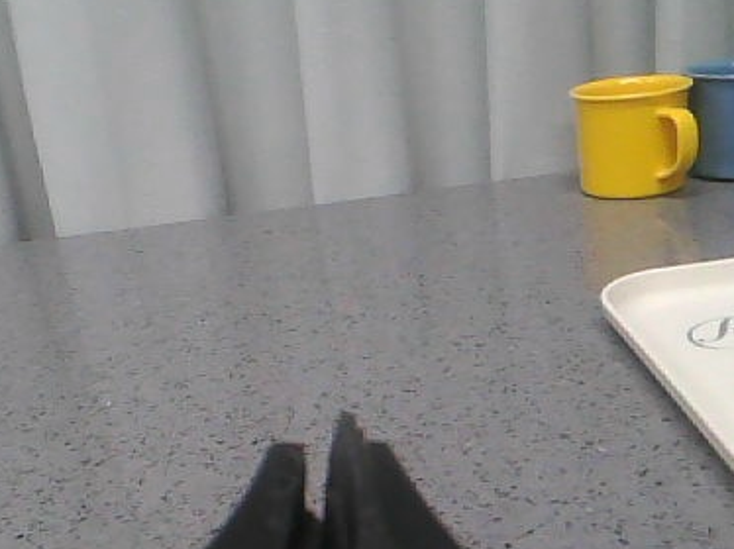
Question: what depth is the point at 611,8 at
In centimeters, please.
Answer: 70 cm

Question: The point at 611,485 is how far from the camera in centimeters?
Answer: 31 cm

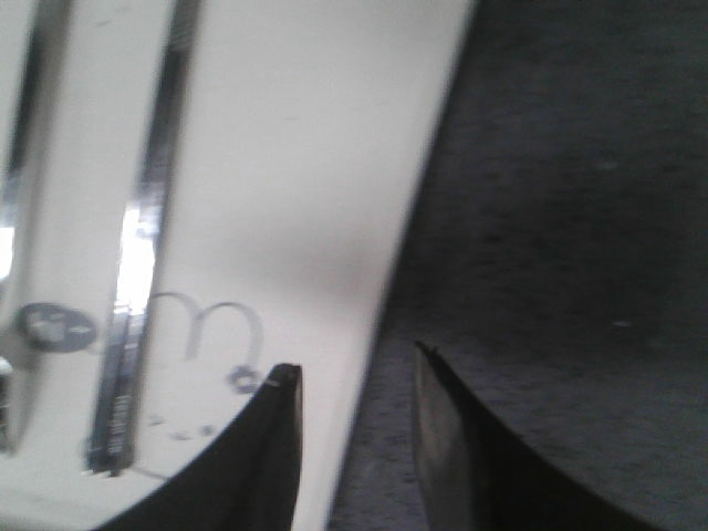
Question: what depth is the point at 243,201 at
In centimeters, please.
Answer: 19 cm

Question: The point at 305,141 is how far from the camera in centimeters?
Answer: 18 cm

